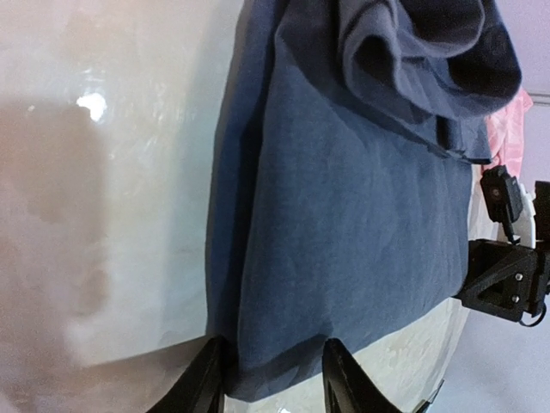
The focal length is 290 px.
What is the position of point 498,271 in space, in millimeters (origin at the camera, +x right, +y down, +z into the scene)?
(196, 60, 196)

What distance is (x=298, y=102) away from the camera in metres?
0.071

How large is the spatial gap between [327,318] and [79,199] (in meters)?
0.082

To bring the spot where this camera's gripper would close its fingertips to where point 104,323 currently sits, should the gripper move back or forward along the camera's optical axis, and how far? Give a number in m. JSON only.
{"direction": "back", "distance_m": 0.025}

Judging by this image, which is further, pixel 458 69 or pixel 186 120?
pixel 458 69

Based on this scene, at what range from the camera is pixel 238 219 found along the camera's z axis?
0.088 meters

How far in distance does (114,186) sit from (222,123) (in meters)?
0.035

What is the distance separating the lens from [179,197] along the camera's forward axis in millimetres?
78

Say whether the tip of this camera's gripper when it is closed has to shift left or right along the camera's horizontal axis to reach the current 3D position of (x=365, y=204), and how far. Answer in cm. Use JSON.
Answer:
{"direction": "right", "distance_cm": 3.0}

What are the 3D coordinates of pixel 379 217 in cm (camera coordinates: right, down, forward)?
(3.8, 0.5, 9.9)

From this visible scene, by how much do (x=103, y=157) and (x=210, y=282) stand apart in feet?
0.162

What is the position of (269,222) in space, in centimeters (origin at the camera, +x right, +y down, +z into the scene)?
(-0.1, 0.5, 7.4)

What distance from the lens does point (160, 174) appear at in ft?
0.242

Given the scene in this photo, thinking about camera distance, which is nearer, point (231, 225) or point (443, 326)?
point (231, 225)

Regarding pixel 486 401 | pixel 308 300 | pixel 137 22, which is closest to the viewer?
pixel 137 22

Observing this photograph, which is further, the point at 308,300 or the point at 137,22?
the point at 308,300

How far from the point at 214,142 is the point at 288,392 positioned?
125 mm

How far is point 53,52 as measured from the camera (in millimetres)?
49

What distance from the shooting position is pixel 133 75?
0.064 metres

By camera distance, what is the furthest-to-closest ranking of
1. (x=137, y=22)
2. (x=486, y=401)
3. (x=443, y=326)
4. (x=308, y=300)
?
(x=486, y=401) > (x=443, y=326) > (x=308, y=300) > (x=137, y=22)

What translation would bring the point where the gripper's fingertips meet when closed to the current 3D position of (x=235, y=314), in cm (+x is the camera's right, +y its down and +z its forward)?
(-1.3, -1.5, 0.1)

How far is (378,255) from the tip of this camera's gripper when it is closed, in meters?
0.052

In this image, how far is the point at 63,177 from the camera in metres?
0.057

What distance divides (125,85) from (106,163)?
0.020 m

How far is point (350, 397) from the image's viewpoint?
61mm

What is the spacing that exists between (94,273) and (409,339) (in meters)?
0.269

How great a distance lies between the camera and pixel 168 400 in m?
0.056
